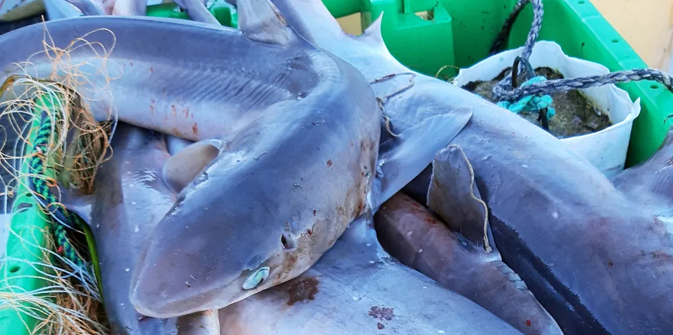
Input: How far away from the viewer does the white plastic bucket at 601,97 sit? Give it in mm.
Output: Roughly 1002 mm from the viewpoint.
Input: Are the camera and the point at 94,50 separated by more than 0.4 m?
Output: yes
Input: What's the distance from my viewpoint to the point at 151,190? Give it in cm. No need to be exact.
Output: Depth: 85 cm.
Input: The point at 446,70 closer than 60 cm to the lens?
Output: no
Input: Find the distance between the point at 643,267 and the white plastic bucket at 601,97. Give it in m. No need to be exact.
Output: The distance is about 0.35 m.
